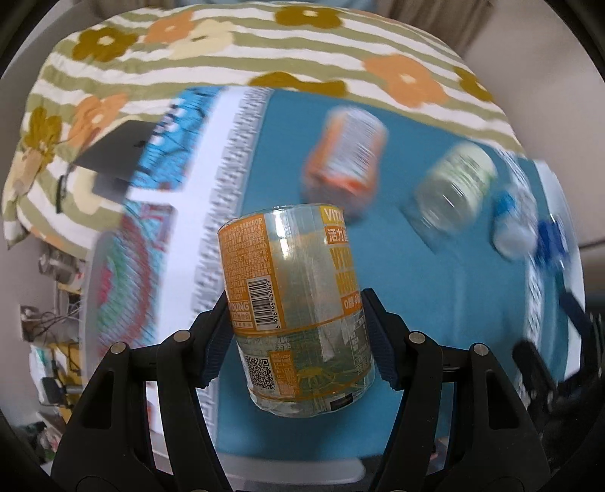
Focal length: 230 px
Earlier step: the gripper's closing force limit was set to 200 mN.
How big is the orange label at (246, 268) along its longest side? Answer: 4.2 cm
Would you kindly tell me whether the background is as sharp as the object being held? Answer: No, the background is blurrier than the held object.
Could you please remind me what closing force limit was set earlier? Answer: The closing force limit was set to 200 mN.
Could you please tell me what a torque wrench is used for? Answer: It is used to tighten bolts or nuts to a specific torque.
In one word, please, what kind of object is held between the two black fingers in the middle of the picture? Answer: Bottle
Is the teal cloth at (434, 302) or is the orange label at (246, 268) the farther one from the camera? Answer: the teal cloth
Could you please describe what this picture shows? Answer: A black gripper holds a clear container with an orange and yellow label above a blue-covered table, where several other bottles stand near a striped, flowered cloth.
